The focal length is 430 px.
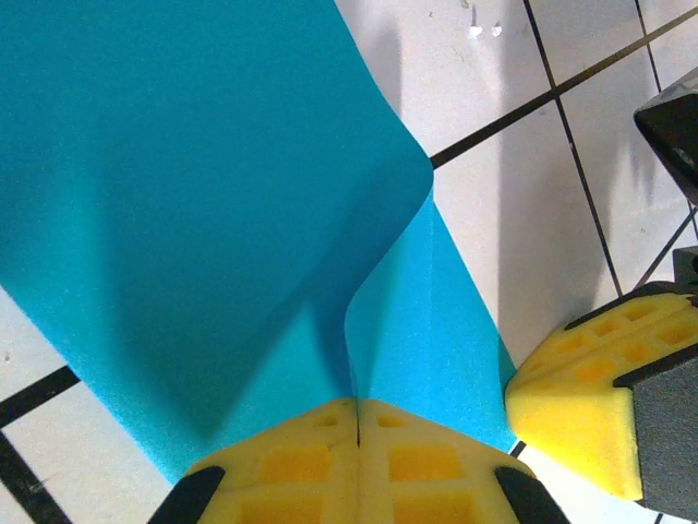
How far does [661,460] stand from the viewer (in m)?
0.112

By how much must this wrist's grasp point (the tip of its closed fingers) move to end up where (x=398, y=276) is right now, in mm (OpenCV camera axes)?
(13, -31, 25)

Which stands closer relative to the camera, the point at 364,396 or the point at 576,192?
the point at 364,396

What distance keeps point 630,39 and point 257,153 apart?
0.214 metres

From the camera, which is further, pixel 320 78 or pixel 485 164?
pixel 485 164

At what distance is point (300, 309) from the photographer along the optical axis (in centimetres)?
10.3

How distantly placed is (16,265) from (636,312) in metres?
0.167

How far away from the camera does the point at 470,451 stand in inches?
2.71

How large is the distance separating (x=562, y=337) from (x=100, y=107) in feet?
0.502

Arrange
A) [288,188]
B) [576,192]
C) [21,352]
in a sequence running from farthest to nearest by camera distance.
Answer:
[576,192] > [288,188] > [21,352]

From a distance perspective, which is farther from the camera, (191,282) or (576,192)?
(576,192)

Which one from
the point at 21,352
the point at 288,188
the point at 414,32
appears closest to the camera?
the point at 21,352

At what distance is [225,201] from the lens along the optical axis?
9.5cm

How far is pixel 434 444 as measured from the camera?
0.072m

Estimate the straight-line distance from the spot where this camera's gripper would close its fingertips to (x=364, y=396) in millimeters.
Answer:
17

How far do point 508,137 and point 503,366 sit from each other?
8.0 centimetres

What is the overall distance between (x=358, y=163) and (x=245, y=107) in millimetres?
32

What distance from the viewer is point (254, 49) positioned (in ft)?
0.328

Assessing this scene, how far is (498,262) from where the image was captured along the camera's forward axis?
0.479ft

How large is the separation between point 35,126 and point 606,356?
0.501ft

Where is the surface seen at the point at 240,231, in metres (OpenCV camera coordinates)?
(-0.024, -0.007, 0.096)

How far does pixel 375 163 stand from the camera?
118 mm

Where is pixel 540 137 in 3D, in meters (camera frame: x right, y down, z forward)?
(0.074, -0.049, 0.163)

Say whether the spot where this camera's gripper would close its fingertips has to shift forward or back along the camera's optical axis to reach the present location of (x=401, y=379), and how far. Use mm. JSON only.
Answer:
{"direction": "forward", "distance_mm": 24}

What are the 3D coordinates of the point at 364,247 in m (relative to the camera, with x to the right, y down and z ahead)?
(0.005, -0.005, 0.115)

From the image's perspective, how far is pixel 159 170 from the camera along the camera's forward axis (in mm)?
87

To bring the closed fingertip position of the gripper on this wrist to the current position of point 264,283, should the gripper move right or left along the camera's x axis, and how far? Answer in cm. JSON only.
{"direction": "left", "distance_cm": 2.0}
